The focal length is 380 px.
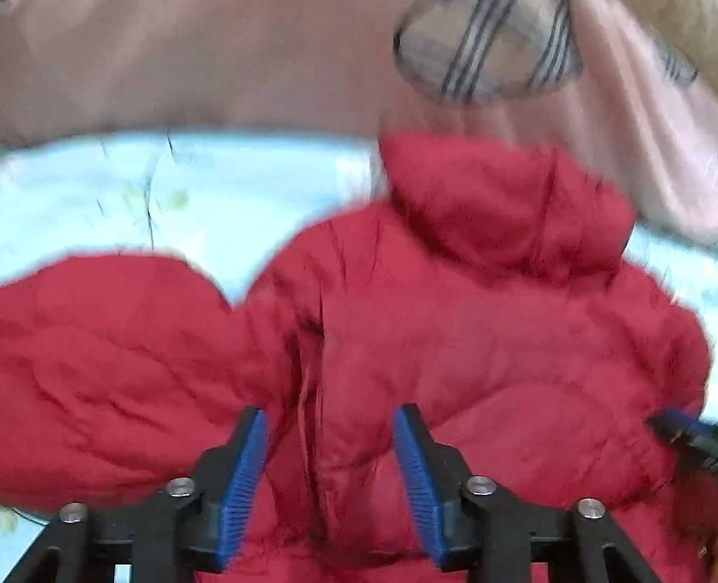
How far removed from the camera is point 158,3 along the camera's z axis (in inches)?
10.21

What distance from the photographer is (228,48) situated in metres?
0.31

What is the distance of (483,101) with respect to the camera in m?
0.37

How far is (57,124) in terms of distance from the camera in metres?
0.32

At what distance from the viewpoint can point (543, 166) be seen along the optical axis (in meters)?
0.32

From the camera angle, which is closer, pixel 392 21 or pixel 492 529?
pixel 492 529

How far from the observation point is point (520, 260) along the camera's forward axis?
0.31m

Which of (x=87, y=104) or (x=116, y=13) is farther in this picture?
(x=87, y=104)

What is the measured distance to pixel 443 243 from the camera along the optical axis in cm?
30.8

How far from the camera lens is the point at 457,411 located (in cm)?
20.5

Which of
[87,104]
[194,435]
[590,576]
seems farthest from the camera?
[87,104]

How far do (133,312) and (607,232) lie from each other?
0.38m

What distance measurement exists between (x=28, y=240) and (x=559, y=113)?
0.57m

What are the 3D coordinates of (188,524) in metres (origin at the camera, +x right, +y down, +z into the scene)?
(-0.035, 0.049, 0.063)

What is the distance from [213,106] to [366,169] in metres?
0.17

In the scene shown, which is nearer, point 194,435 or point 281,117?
point 194,435

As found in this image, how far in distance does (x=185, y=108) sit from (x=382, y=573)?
1.421 ft

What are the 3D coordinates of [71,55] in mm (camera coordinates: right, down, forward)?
(-312, -271, 274)

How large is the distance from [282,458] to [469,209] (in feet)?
0.81

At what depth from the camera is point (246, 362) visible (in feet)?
0.66

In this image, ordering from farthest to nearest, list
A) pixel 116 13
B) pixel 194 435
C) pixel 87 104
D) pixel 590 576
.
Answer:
pixel 87 104
pixel 116 13
pixel 194 435
pixel 590 576

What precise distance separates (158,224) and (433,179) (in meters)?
0.23

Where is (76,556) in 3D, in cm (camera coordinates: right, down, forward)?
(-5.3, 5.1, 4.5)
